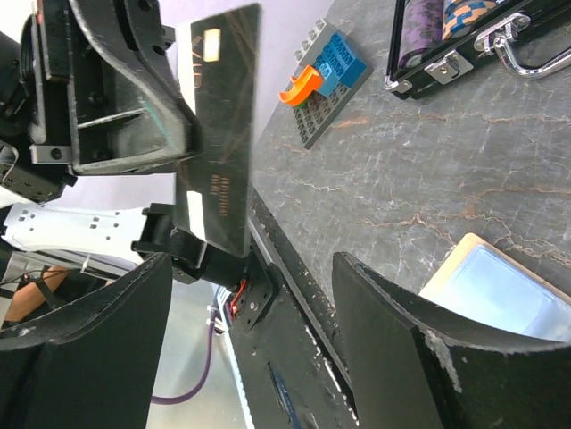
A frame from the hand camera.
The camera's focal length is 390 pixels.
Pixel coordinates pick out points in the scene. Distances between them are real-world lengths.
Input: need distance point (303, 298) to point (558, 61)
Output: Estimated: 28.7cm.
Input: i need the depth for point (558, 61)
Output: About 26.0cm from the camera.
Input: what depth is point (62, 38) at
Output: It's 18.9cm away.
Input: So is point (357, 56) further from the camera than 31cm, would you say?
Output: yes
